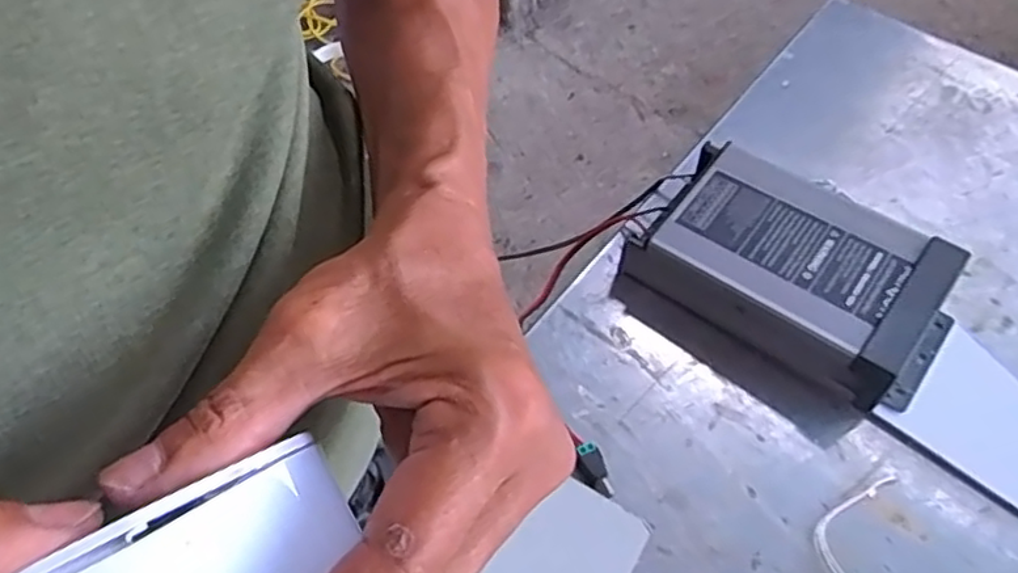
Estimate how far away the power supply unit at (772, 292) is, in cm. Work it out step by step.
Edge pixels: (670, 201), (923, 341)
Physical size ≈ 18.8 cm
Size in pixels = sqrt((923 - 670)^2 + (341 - 201)^2) = 289 px
Focal length ≈ 770 px
Depth = focal length * physical size / size in pixels = 770 * 18.8 / 289 = 50.1 cm
